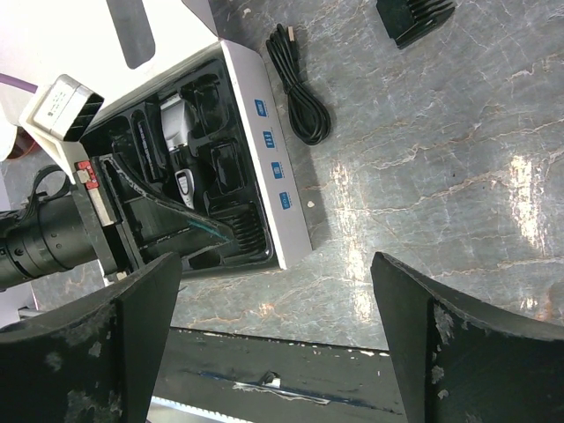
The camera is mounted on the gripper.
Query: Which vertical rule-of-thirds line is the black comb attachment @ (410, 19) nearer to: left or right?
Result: Right
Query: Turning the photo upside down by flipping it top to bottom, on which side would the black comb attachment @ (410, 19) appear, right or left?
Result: Right
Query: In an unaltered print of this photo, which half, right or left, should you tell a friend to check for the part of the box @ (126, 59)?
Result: Left
